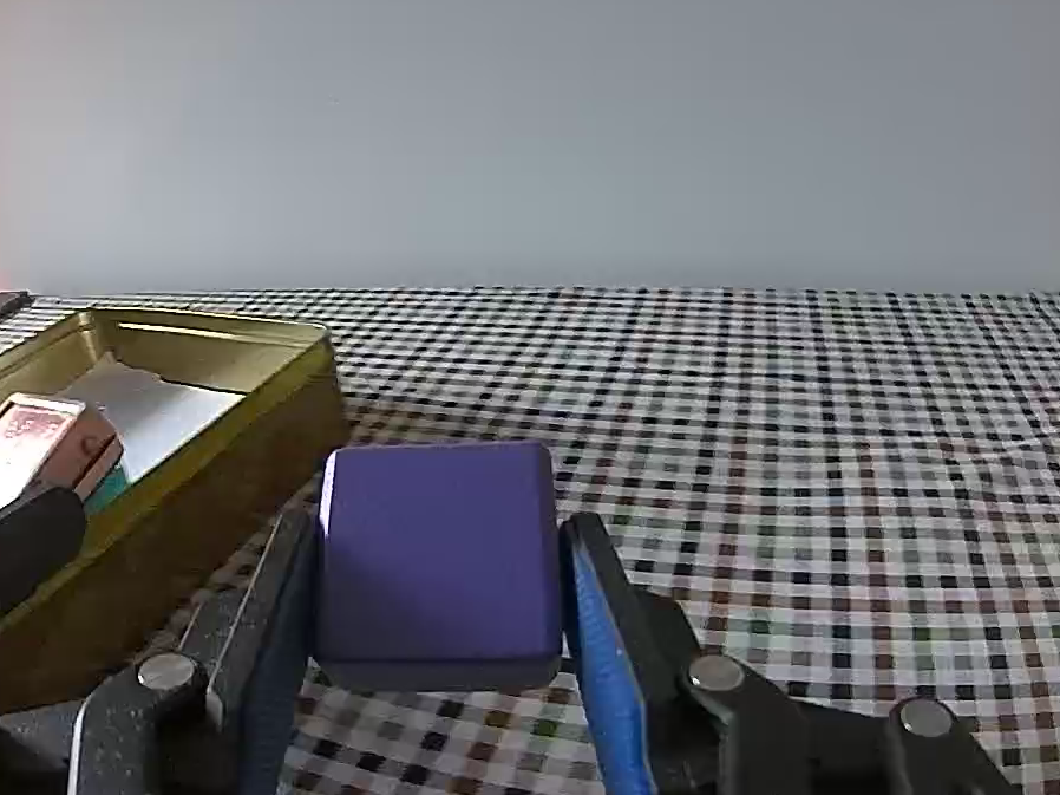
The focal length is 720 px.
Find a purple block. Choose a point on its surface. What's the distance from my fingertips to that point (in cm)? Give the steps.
Where the fingertips would meet: pixel (438, 542), depth ≈ 12.9 cm
Purple block: pixel (436, 536), depth ≈ 10.7 cm
Ahead = object depth − fingertip depth = 10.7 − 12.9 = -2.2 cm
Right of the fingertips ≈ -0.1 cm
Down from the fingertips ≈ -0.7 cm
Straight-line distance = √(ahead² + right² + down²) = √((-2.2)² + (-0.1)² + (-0.7)²) = 2.3 cm
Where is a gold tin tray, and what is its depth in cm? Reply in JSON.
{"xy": [180, 521], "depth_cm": 23.7}
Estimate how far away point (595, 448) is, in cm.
29.8
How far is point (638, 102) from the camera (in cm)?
41.4
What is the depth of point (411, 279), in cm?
52.0
